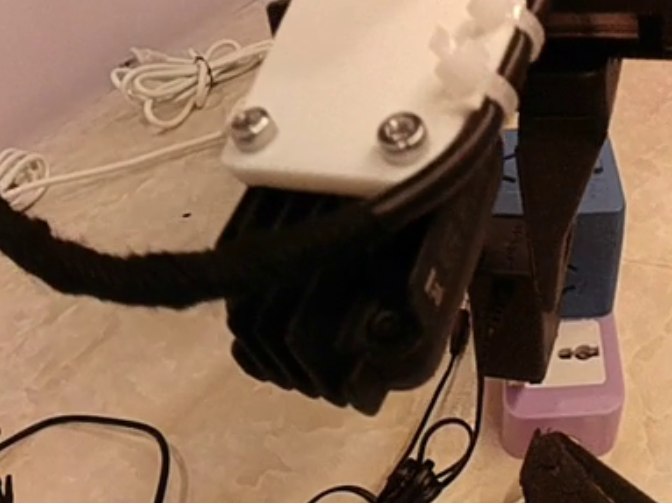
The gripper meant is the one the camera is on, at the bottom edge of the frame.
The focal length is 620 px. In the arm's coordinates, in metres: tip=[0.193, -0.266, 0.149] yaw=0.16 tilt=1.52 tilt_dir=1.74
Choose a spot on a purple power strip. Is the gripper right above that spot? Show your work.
Purple power strip: pixel (578, 402)
Spot straight below the gripper: (262, 480)
Offset right in the image ≈ 0.093 m
Offset up in the image ≈ 0.074 m
Image right, in the arm's axes = (cos(yaw), sin(yaw)) = (cos(0.16), sin(0.16)) = (0.987, 0.159)
Image up, in the arm's axes = (-sin(yaw), cos(yaw)) = (-0.159, 0.987)
Move = offset right · image right + offset up · image up = 0.093 · (0.987, 0.159) + 0.074 · (-0.159, 0.987) = (0.080, 0.088) m
New position = tip + move = (0.193, -0.266) + (0.080, 0.088) = (0.273, -0.178) m
Distance to move = √(0.080² + 0.088²) = 0.119 m
Lined up (within 0.02 m)? 0.119 ≥ 0.02, so no
